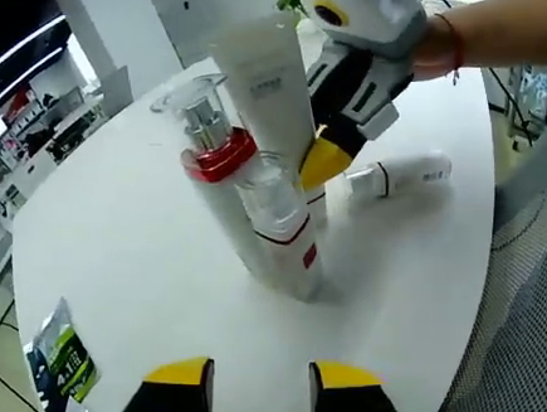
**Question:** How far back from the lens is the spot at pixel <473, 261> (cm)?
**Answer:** 18cm

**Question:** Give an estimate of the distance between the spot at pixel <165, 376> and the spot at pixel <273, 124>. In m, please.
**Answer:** 0.15m

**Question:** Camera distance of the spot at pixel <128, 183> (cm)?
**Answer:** 43cm

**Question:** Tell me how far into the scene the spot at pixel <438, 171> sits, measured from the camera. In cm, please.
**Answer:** 25cm

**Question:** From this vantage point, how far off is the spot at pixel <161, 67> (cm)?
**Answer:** 259cm

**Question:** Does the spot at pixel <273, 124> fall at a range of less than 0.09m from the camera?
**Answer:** no

